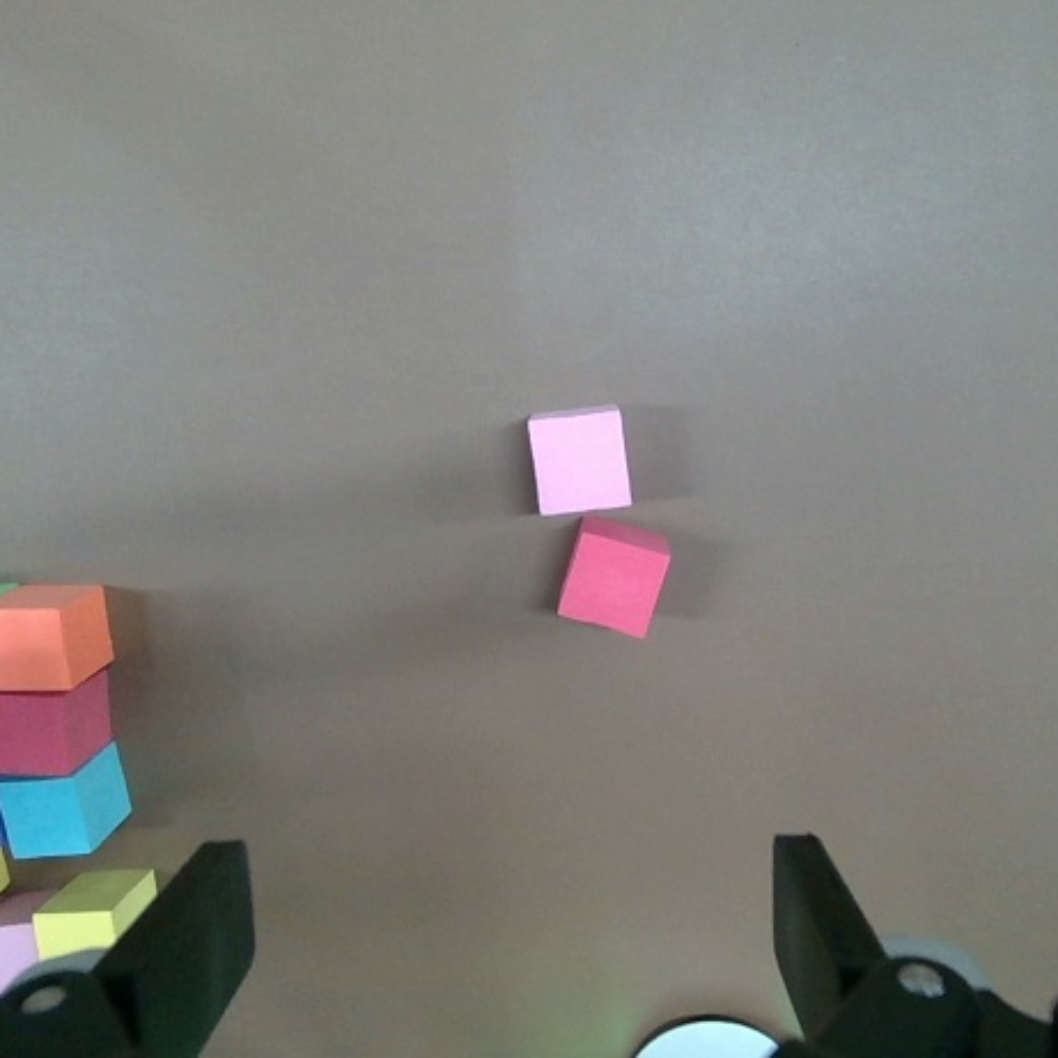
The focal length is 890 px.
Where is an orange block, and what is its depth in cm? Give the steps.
Pixel: (44, 639)
Edge pixels: (42, 586), (42, 689)
Size in pixels = 689 - 586 = 103 px
Real size ≈ 7.4 cm
Depth = focal length × real size / size in pixels = 890 × 7.4 / 103 = 63.9 cm
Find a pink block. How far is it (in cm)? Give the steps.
Pixel: (620, 561)
Edge pixels: (572, 565), (660, 589)
Size in pixels = √((660 - 572)² + (589 - 565)²) = 91 px
Real size ≈ 6.0 cm
Depth = focal length × real size / size in pixels = 890 × 6.0 / 91 = 58.7 cm
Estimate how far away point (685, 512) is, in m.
0.628
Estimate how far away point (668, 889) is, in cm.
69.3
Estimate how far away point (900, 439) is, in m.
0.612
